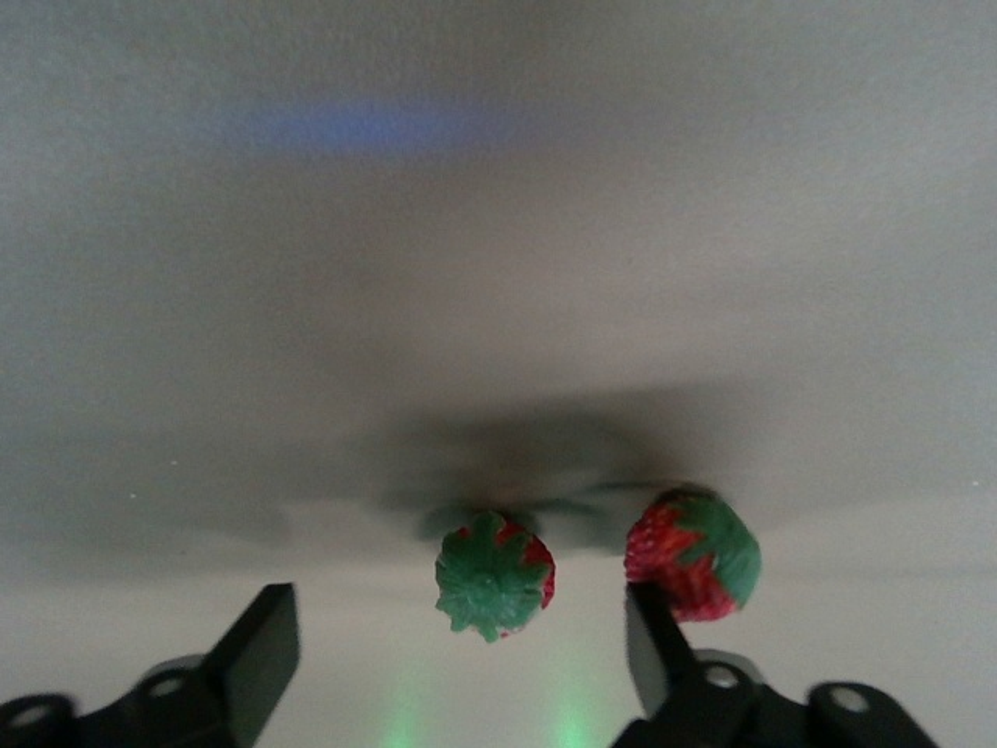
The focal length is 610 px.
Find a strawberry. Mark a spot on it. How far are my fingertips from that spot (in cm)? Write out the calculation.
Where the fingertips would meet: at (462, 596), depth ≈ 16.4 cm
Strawberry: at (690, 546), depth ≈ 14.4 cm
Forward = object depth − fingertip depth = 14.4 − 16.4 = -2.0 cm
Right of the fingertips ≈ 5.6 cm
Down from the fingertips ≈ -1.9 cm
Straight-line distance = √(forward² + right² + down²) = √((-2.0)² + 5.6² + (-1.9)²) = 6.2 cm
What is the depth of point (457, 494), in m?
0.159
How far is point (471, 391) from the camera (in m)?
0.133
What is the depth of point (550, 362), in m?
0.127
